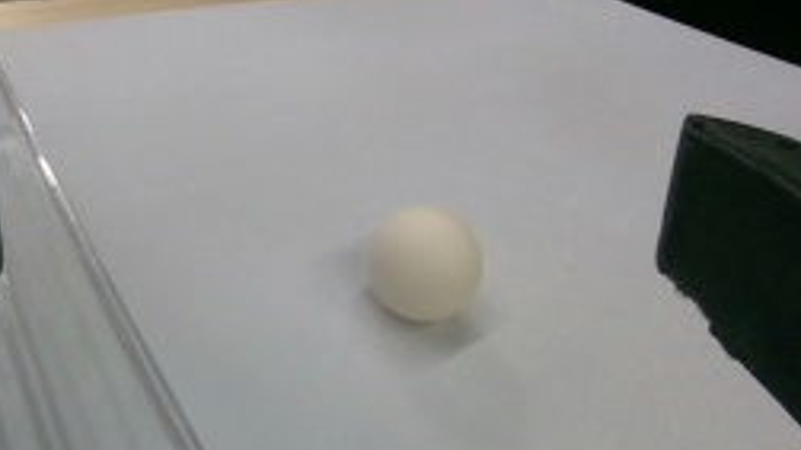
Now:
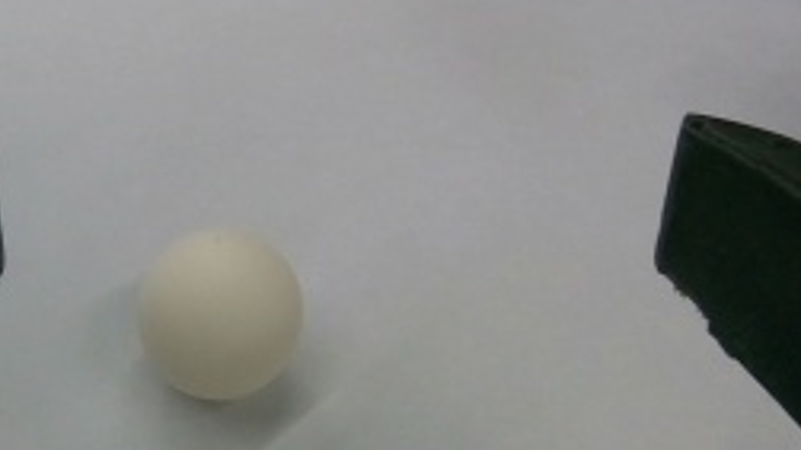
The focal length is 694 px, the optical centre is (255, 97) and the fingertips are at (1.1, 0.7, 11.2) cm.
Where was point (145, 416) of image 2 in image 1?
[366, 327]
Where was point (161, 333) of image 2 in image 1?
[381, 269]
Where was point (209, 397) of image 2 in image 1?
[413, 317]
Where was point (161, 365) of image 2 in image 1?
[379, 290]
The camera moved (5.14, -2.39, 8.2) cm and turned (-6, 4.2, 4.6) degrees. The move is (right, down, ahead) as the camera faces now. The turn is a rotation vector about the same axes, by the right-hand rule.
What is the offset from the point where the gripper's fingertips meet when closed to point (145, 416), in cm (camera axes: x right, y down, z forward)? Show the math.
Same point in image 1: (366, 327)
Lens distortion: small
With the camera's turn undone = (366, 327) rotated by (6, -4.2, -4.6) degrees = (327, 240)
Parallax in x = 327 − 145 = 182 px
Pixels from centre = 327 − 255 = 72 px
Depth = (focal length × move right − pixels from centre × move ahead) / parallax = (694 × 5.14 − 72 × 8.2) / 182 = (3567.16 − 590.4) / 182 = 2976.76 / 182 = 16.4 cm
Right of the camera = (x − centre x) × depth / focal length = (145 − 255) × 16.4 / 694 = -2.6 cm
Down from the camera = (y − centre y) × depth / focal length = (416 − 97) × 16.4 / 694 = 7.5 cm
Offset = (right, down, depth) − fingertips = (-2.6, 7.5, 16.4) − (1.1, 0.7, 11.2) = (-3.7, 6.8, 5.2) cm
Would the fingertips close on that exact spot? no
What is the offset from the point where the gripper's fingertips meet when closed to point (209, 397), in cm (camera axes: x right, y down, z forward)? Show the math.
Same point in image 1: (413, 317)
Lens distortion: small
With the camera's turn undone = (413, 317) rotated by (6, -4.2, -4.6) degrees = (370, 226)
Parallax in y = 226 − 397 = -171 px
Pixels from centre = 226 − 97 = 129 px
Depth = (focal length × move down − pixels from centre × move ahead) / parallax = (694 × (-2.39) − 129 × 8.2) / (-171) = (-1658.66 − 1057.8) / (-171) = -2716.46 / (-171) = 15.9 cm
Right of the camera = (x − centre x) × depth / focal length = (209 − 255) × 15.9 / 694 = -1.1 cm
Down from the camera = (y − centre y) × depth / focal length = (397 − 97) × 15.9 / 694 = 6.9 cm
Offset = (right, down, depth) − fingertips = (-1.1, 6.9, 15.9) − (1.1, 0.7, 11.2) = (-2.2, 6.2, 4.7) cm
Would the fingertips close on that exact spot? no
